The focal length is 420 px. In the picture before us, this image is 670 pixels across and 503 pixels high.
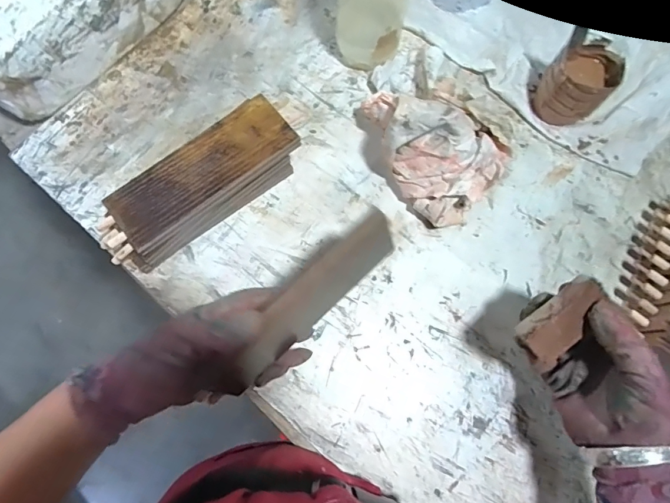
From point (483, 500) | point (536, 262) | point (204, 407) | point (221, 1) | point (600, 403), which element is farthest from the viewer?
point (204, 407)

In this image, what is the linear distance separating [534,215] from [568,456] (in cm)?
24.3

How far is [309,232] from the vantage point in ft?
1.471

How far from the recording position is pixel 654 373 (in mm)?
288

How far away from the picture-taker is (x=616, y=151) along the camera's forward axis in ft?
1.543

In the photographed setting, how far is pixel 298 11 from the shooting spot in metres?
0.519

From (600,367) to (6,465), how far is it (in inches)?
16.58

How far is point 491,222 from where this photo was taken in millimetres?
458

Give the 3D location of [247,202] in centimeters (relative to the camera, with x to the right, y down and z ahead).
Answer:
(-9.4, -5.3, 45.1)

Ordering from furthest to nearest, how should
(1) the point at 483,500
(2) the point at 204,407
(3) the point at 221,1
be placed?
(2) the point at 204,407
(3) the point at 221,1
(1) the point at 483,500

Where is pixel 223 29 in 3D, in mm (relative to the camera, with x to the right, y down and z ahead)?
(-135, -269, 510)

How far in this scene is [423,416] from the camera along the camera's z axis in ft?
1.327

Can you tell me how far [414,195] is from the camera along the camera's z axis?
0.432 metres

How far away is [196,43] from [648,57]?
53.5 cm

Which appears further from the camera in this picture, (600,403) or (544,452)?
(544,452)

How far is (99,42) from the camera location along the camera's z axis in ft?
1.487

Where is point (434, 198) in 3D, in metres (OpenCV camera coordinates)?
(0.100, -0.054, 0.424)

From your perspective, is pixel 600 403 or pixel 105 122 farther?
pixel 105 122

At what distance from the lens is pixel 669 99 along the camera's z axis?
466 mm

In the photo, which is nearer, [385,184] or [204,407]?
[385,184]

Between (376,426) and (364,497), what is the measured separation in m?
0.082

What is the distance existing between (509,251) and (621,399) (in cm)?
18.4

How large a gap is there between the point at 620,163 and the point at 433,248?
0.776ft
